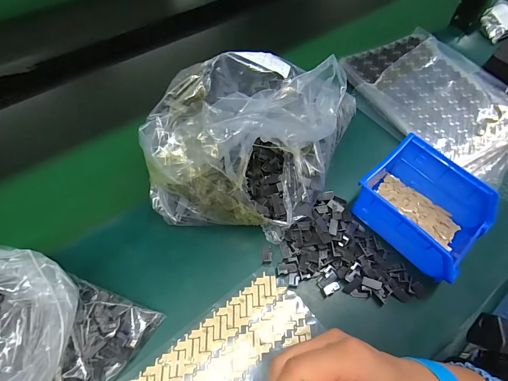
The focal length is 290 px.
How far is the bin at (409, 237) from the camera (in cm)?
33.6
